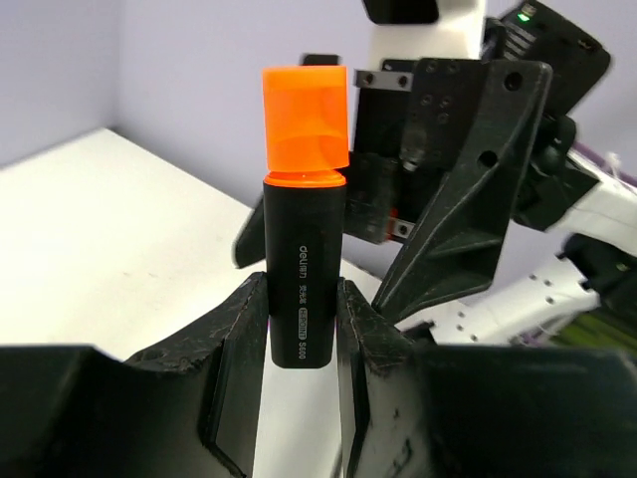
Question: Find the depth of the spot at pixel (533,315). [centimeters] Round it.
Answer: roughly 47cm

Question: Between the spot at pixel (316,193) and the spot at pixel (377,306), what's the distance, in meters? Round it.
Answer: roughly 0.05m

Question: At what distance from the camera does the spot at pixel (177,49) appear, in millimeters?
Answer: roughly 732mm

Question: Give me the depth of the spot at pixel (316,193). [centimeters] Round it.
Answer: roughly 12cm

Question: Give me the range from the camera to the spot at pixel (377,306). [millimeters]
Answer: roughly 141mm

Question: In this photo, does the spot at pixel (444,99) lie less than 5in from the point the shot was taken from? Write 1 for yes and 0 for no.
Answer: 0

